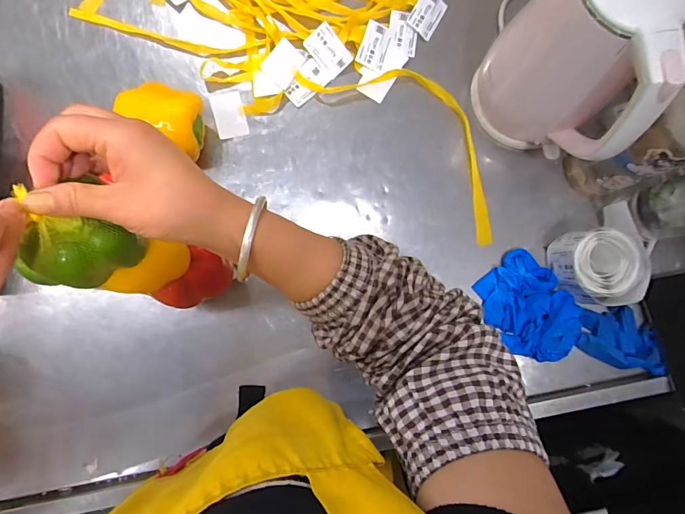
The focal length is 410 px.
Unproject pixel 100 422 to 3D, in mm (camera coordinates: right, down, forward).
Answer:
(-304, 209, 510)

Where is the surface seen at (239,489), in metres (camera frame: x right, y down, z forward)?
(-0.057, 0.128, 0.224)

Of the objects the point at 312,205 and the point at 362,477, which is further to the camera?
the point at 312,205

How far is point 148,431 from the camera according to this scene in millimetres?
513

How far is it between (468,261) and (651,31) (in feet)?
0.97

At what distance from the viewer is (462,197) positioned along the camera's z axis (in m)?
0.54

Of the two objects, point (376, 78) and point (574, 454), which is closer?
point (376, 78)

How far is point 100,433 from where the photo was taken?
509 millimetres

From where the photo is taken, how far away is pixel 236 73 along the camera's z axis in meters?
0.55

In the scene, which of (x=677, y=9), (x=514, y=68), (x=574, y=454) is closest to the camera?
(x=677, y=9)

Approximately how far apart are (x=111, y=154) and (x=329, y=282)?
0.524 feet

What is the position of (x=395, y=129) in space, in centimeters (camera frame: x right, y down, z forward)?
(7.3, -17.4, 55.5)

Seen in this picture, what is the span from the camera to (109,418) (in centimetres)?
51.1

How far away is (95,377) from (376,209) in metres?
0.42

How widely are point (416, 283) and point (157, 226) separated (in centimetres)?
18.3

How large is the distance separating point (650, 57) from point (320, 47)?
373 mm

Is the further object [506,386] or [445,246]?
[445,246]

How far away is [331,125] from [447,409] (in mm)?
411

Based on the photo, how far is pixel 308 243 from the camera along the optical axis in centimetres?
29.1

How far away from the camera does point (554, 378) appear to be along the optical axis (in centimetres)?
52.0

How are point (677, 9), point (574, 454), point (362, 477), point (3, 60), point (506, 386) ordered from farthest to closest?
1. point (574, 454)
2. point (3, 60)
3. point (677, 9)
4. point (506, 386)
5. point (362, 477)

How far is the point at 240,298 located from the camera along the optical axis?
0.53 metres

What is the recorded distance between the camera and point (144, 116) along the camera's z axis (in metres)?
0.47
